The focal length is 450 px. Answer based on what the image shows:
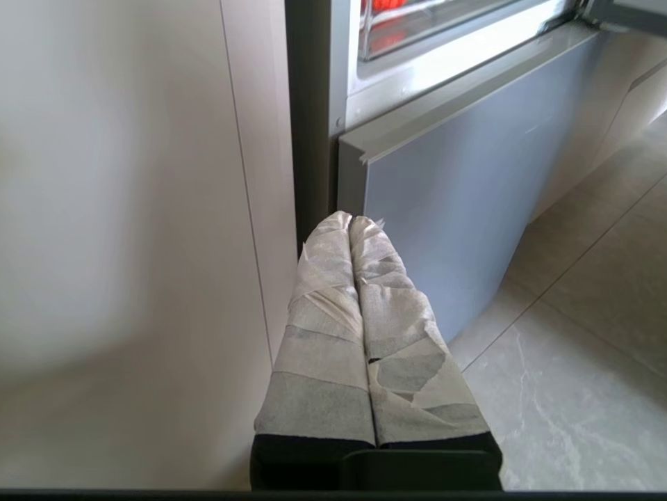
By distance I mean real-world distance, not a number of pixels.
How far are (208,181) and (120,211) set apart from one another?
9.2cm

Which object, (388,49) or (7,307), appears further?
(388,49)

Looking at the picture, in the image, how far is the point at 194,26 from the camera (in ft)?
1.183

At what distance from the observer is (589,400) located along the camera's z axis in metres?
1.150

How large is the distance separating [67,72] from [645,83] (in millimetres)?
1660

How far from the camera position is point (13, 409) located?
0.445m

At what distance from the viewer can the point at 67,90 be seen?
12.66 inches

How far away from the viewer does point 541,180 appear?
97.0cm

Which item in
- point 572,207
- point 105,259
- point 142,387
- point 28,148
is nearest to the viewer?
point 28,148

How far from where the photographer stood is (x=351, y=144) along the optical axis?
511mm

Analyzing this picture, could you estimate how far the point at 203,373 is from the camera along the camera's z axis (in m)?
0.644

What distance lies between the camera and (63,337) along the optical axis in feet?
1.438

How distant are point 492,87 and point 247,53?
1.164 ft

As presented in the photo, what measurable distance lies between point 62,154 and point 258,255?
27.9 cm

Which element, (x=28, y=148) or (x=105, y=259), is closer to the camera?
(x=28, y=148)

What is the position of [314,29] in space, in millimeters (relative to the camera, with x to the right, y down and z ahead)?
(-21, -217, 449)

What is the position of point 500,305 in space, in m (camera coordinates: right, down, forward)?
(0.469, 0.156, 1.328)

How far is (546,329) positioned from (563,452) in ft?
1.093

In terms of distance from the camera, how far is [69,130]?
33.6cm

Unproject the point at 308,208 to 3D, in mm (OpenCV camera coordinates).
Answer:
(-37, -58, 619)

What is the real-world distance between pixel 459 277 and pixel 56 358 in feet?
2.393

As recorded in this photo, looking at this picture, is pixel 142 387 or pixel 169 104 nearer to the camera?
pixel 169 104

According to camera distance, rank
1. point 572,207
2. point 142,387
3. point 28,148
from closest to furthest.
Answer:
1. point 28,148
2. point 142,387
3. point 572,207
